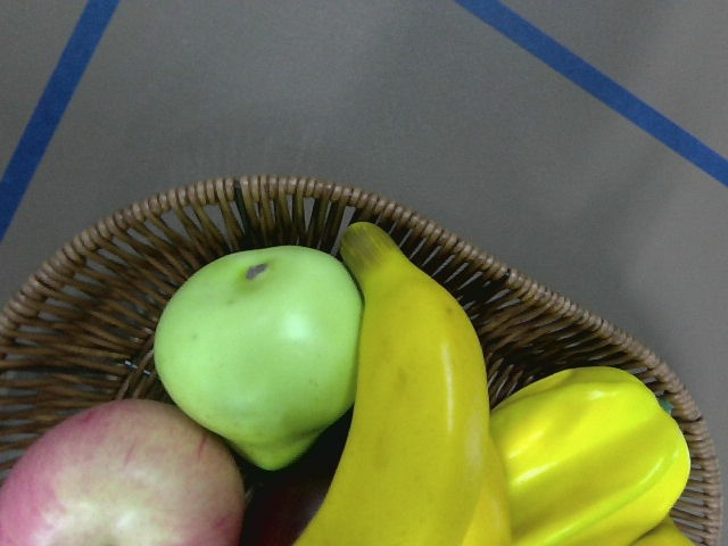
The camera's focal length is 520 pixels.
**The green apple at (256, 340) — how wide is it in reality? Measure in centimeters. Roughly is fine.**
~7 centimeters

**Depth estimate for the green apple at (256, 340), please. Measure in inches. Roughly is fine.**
~6 inches

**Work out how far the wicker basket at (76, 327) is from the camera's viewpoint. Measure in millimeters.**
~197 millimeters

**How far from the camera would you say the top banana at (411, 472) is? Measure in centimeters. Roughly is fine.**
~13 centimeters

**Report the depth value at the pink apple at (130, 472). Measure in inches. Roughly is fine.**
~6 inches

